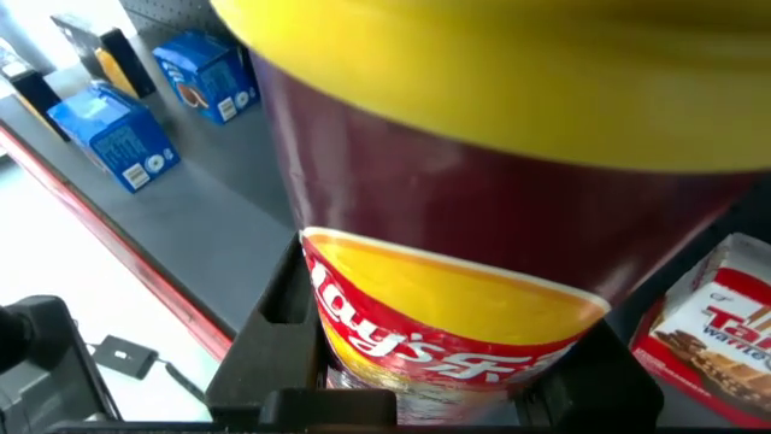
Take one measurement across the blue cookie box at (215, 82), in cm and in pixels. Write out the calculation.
Real span ≈ 14.4 cm
Edge pixels: (185, 33), (235, 115)
Span in the image = √((235 - 185)² + (115 - 33)²) = 96 px
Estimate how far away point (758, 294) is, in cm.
23.2
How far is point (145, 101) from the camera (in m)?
0.653
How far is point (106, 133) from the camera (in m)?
0.473
